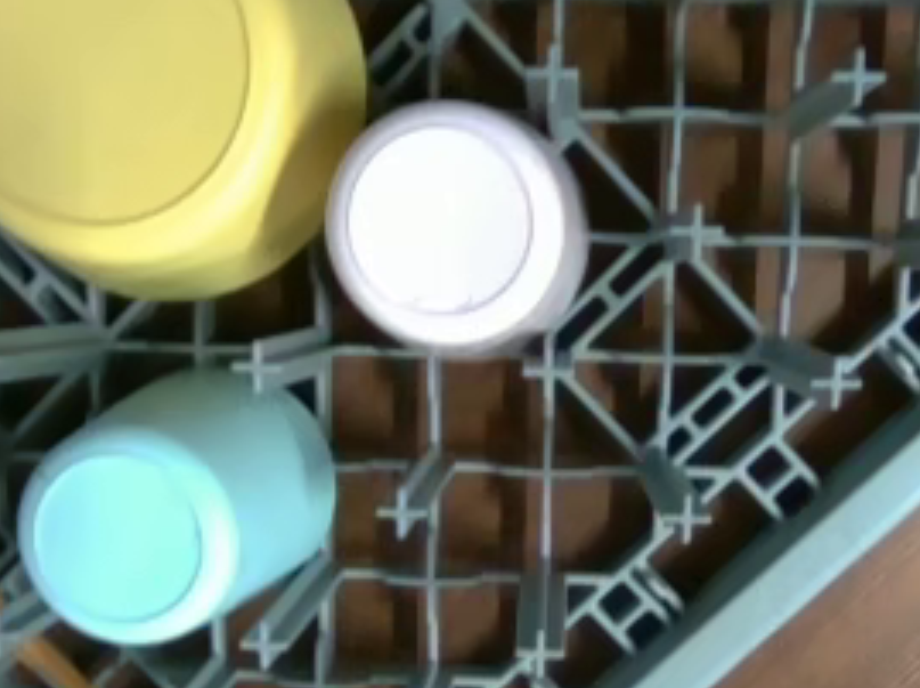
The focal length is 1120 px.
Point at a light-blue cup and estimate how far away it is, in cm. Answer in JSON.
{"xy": [176, 508], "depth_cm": 27.8}
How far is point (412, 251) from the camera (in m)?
0.265
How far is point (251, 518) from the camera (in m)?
0.293
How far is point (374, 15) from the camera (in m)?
0.348
